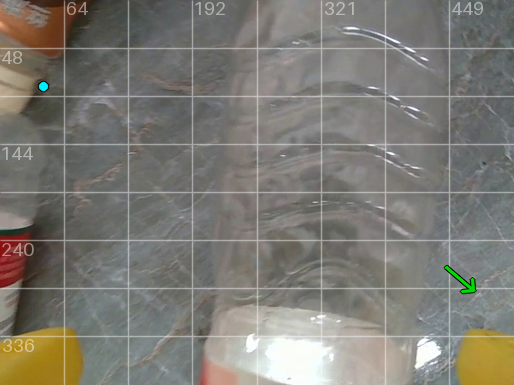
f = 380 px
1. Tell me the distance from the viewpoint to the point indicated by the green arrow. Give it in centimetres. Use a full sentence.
Measured from the camera, the point indicated by the green arrow is 15 cm away.
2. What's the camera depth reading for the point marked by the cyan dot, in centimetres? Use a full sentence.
From the lens, the point marked by the cyan dot is about 16 cm away.
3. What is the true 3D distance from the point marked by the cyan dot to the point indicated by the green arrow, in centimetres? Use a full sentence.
Taking depth into account, the point marked by the cyan dot and the point indicated by the green arrow are 19 cm apart.
